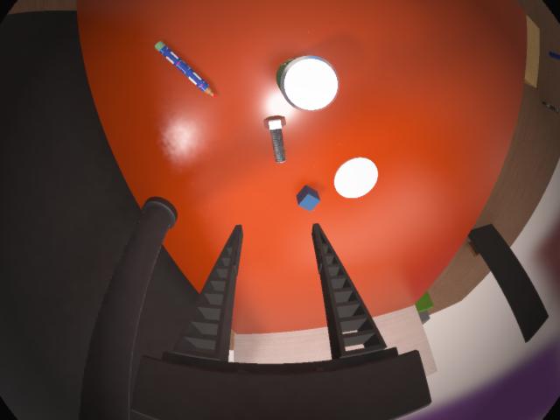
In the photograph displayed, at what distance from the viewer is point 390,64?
26.5cm

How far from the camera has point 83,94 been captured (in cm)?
29.5

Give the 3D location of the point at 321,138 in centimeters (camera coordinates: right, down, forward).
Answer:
(7.5, -12.9, 35.9)

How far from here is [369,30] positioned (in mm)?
228

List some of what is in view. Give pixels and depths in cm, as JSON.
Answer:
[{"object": "cube", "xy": [308, 198], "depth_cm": 40.4}, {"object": "can", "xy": [308, 83], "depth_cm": 19.2}, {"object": "bolt", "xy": [276, 136], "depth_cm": 32.9}, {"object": "coaster", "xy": [355, 178], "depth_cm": 41.2}, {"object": "marker", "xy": [184, 67], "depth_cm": 24.7}]

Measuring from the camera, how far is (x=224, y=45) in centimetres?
24.3

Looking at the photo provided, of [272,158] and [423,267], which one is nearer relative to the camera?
[272,158]

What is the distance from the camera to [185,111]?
307 mm

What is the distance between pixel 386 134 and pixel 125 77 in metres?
0.500

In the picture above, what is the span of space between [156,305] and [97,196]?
0.401 m

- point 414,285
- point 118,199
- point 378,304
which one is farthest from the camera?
point 378,304

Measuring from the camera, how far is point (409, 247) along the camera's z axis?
0.598m

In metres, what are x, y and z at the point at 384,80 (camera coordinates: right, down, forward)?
(0.184, -0.227, 0.286)

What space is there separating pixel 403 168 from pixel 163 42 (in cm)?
53.0

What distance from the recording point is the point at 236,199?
43.5 cm

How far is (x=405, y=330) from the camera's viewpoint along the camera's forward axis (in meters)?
0.916

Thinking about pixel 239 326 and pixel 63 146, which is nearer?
pixel 63 146

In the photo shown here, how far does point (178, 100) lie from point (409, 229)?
65.6cm
